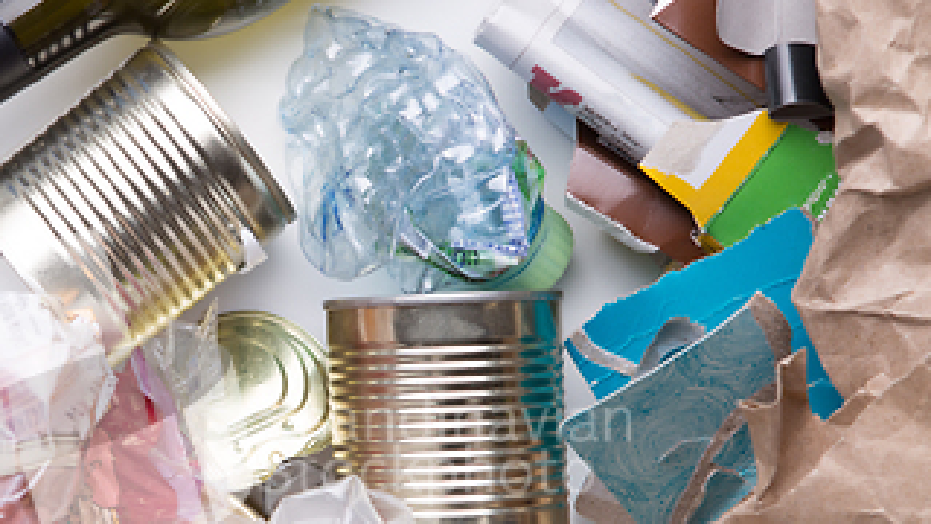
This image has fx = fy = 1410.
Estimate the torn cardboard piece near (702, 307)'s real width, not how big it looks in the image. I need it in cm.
7 centimeters.
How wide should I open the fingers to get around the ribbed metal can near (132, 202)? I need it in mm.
83 millimeters.
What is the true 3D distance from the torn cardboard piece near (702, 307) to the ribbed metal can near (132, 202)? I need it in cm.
20 centimeters.
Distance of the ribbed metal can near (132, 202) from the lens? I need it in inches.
19 inches.
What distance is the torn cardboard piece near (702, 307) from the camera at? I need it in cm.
50 centimeters.
